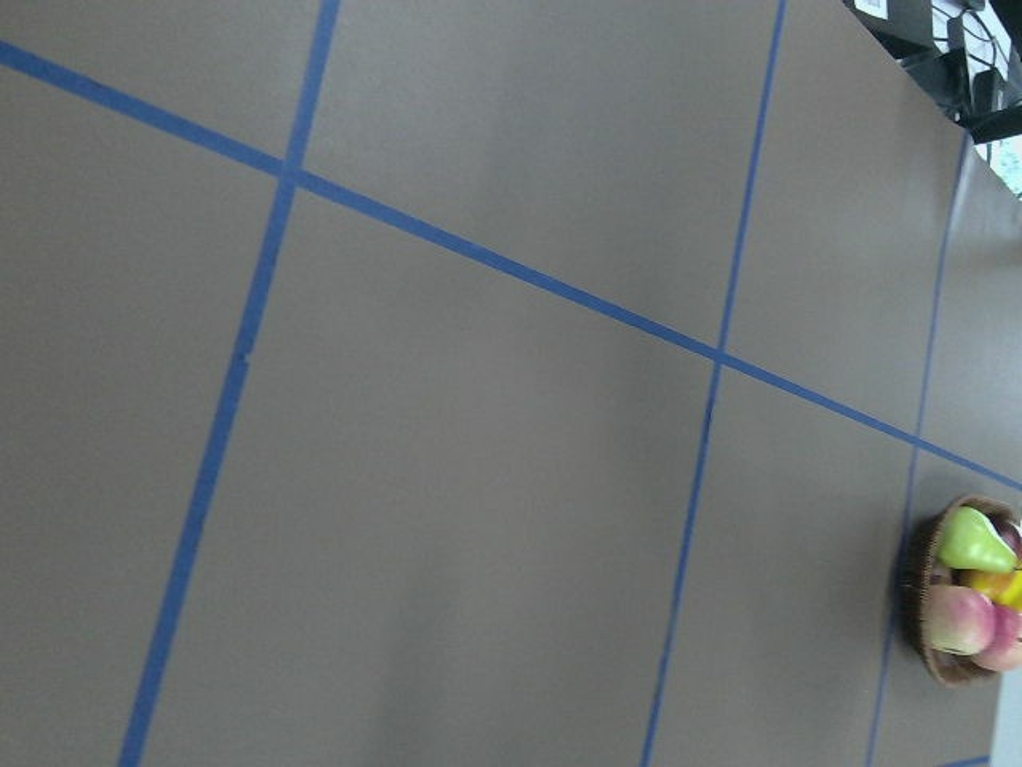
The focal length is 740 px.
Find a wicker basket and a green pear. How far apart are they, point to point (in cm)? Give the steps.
Wicker basket: pixel (952, 670), depth ≈ 92.3 cm
Green pear: pixel (970, 544), depth ≈ 86.2 cm
Offset in the image plane ≈ 17.2 cm
Depth offset = 92.3 − 86.2 = 6.1 cm
Distance = √(offset in the image plane² + depth offset²) = √(17.2² + 6.1²) = 18.2 cm
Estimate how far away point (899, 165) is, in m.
0.861
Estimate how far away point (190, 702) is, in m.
0.409
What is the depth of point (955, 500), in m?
0.920
